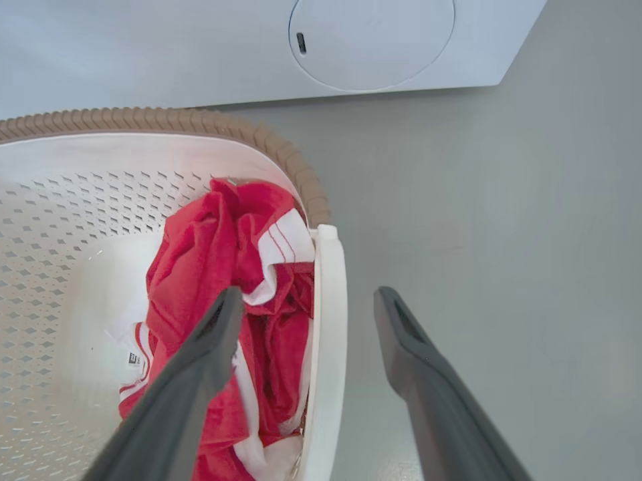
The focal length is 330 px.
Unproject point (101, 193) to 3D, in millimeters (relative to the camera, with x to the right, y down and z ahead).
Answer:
(-166, -36, 238)

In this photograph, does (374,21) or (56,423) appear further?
(56,423)

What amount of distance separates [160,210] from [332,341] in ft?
0.692

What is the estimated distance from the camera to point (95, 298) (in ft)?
0.975

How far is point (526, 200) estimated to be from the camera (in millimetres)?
267

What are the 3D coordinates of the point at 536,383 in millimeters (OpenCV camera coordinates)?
(156, 104, 243)

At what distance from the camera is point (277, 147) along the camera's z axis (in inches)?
5.77

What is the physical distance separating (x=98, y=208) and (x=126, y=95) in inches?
4.12

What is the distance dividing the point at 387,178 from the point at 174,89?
195mm

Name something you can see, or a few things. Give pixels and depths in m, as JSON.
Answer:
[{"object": "basket", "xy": [41, 200], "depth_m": 0.238}, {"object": "round door", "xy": [373, 41], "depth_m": 0.213}, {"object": "white washer", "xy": [176, 47], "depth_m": 0.221}]

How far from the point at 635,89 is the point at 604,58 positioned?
36 millimetres

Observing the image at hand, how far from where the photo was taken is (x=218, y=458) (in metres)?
0.172

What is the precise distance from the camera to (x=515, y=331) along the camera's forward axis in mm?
251

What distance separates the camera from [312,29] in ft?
0.670

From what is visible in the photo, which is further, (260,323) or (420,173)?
(420,173)

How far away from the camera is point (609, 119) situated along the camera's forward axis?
27.0 cm

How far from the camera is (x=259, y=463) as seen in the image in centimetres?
17.2

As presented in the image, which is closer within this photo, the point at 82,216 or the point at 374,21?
the point at 374,21
